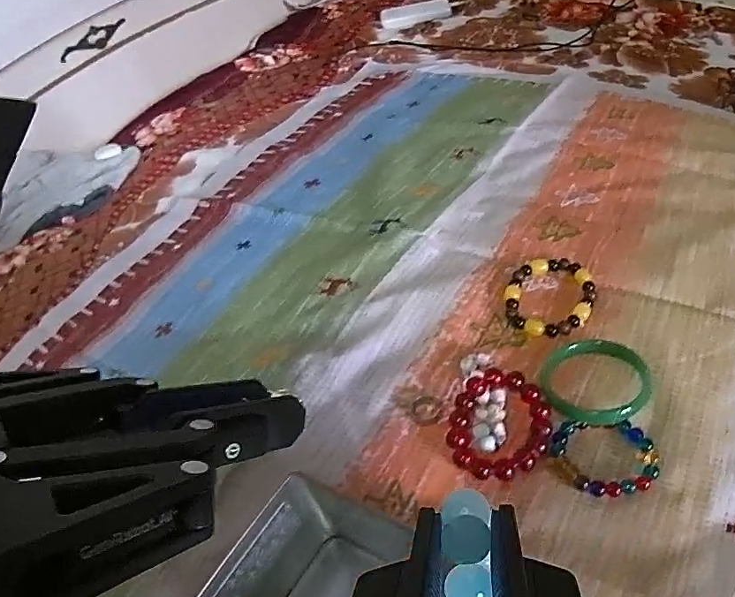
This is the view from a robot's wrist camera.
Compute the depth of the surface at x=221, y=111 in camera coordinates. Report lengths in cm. 84.7
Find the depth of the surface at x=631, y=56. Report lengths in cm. 74.7
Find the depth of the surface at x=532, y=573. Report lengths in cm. 8.7
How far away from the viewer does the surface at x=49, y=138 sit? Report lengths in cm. 83.9
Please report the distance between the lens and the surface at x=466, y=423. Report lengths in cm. 31.8
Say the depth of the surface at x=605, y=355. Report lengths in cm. 34.3
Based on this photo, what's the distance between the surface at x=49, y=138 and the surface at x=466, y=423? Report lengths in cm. 91.5
